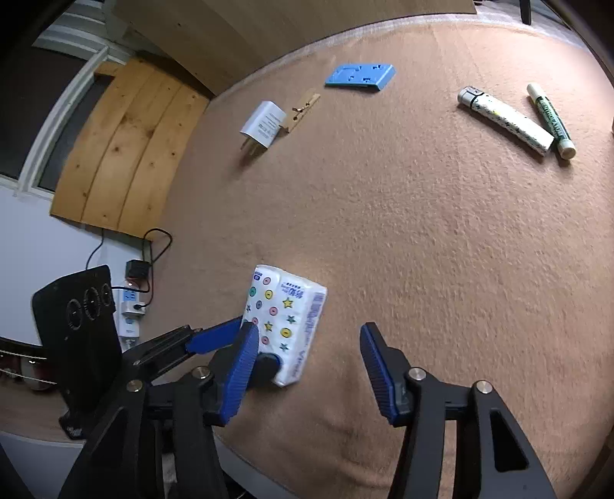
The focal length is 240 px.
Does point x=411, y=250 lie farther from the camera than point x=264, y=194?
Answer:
no
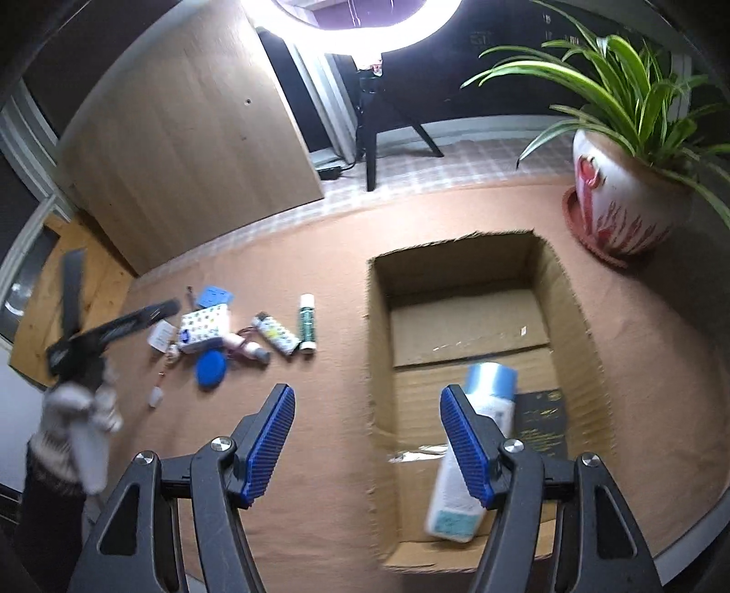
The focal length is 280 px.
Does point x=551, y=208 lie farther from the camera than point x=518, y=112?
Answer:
no
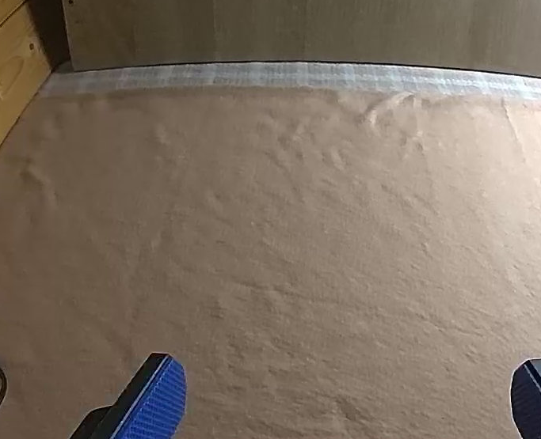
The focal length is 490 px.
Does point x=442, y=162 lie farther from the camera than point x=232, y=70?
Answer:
no
